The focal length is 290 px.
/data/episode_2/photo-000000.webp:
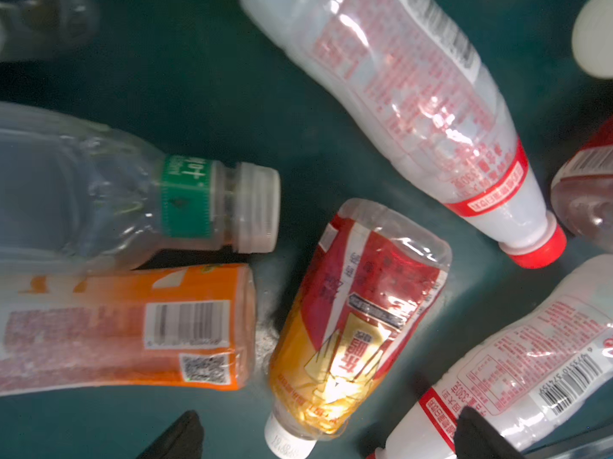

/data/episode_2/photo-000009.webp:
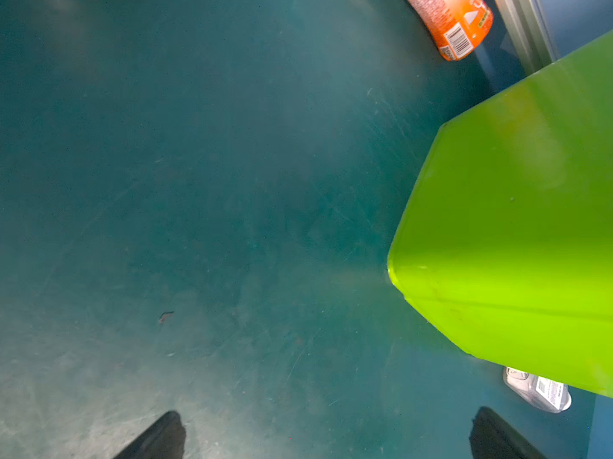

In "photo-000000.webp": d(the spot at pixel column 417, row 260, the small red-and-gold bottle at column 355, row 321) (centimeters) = 3.6
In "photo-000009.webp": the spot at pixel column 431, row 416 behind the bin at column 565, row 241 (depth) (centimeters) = 14.3
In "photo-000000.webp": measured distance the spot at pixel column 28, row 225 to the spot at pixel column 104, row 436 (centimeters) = 14.2
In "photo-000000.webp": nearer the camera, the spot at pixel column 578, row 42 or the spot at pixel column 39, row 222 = spot at pixel column 39, row 222
